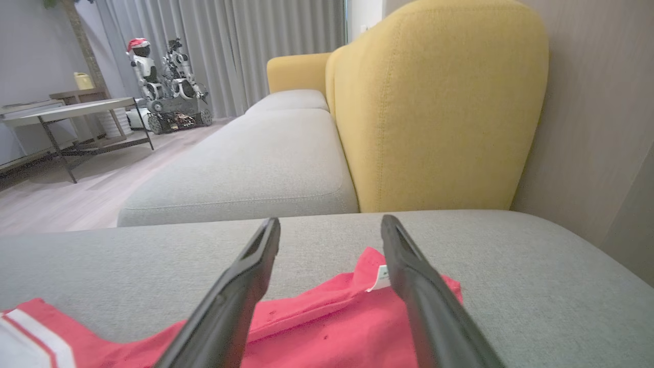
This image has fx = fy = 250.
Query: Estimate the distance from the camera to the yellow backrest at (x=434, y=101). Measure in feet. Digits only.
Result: 1.3
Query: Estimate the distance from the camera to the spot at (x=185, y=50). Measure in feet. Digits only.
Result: 10.4
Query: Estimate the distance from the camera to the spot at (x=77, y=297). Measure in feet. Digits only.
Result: 0.9
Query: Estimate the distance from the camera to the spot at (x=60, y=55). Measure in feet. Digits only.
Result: 8.0
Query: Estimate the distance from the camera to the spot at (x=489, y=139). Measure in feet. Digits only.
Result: 1.4
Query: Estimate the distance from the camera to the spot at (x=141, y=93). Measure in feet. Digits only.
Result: 11.1
